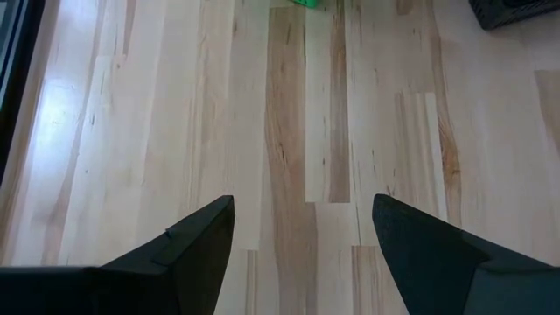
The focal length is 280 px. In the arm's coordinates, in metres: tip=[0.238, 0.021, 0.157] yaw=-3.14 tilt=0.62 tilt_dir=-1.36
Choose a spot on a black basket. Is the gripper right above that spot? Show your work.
Black basket: at (499, 12)
Where the gripper would land: (319, 224)
Offset right in the picture ≈ 0.175 m
Offset up in the picture ≈ 0.193 m
Picture right, in the arm's axes = (cos(yaw), sin(yaw)) = (cos(-3.14), sin(-3.14)) = (-1.000, -0.002)
Picture up, in the arm's axes = (-sin(yaw), cos(yaw)) = (0.002, -1.000)
Move = offset right × picture right + offset up × picture up = 0.175 × (-1.000, -0.002) + 0.193 × (0.002, -1.000) = (-0.175, -0.193) m
New position = tip + move = (0.238, 0.021) + (-0.175, -0.193) = (0.063, -0.172) m
Distance to move = √((-0.175)² + (-0.193)²) = 0.261 m
Lined up (within 0.02 m)? 0.261 ≥ 0.02, so no
